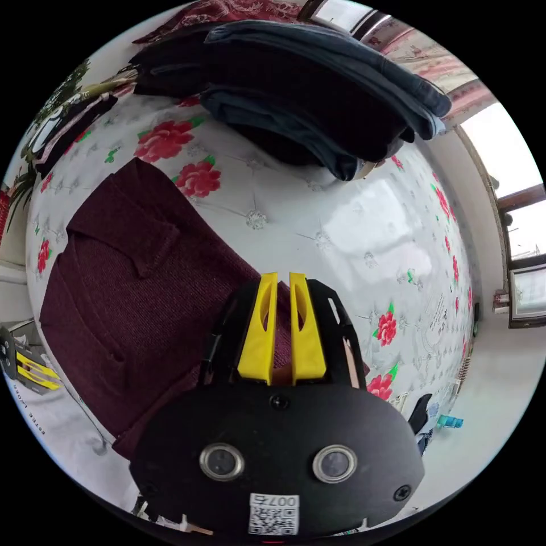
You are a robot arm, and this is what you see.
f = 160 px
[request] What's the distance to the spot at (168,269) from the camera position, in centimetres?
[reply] Close to 19.9 centimetres.
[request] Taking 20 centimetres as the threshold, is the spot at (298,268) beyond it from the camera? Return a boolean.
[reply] true
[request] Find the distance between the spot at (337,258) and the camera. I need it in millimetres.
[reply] Its depth is about 282 millimetres.
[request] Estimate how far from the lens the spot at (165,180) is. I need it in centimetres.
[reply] It's 20.0 centimetres away.
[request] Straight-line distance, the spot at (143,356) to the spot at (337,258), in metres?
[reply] About 0.364 metres apart.
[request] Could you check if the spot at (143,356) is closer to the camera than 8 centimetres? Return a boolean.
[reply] false
